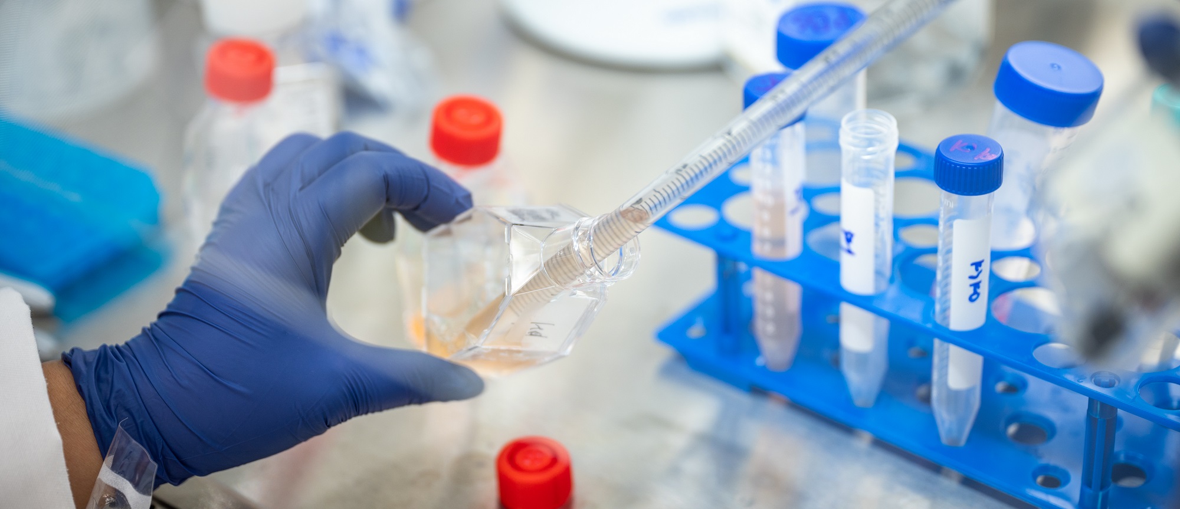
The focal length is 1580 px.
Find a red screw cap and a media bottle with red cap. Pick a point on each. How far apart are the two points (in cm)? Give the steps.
Red screw cap: pixel (466, 131), depth ≈ 56.3 cm
Media bottle with red cap: pixel (469, 168), depth ≈ 58.3 cm
Difference in the image plane ≈ 1.2 cm
Depth difference = 58.3 − 56.3 = 2.0 cm
Straight-line distance = √(difference in the image plane² + depth difference²) = √(1.2² + 2.0²) = 2.3 cm
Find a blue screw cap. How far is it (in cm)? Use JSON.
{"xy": [1048, 84], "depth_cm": 48.8}
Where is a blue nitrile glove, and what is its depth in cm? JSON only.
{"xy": [270, 317], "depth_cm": 50.3}
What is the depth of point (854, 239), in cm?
49.4
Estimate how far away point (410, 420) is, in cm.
56.3
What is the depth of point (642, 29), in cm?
73.5
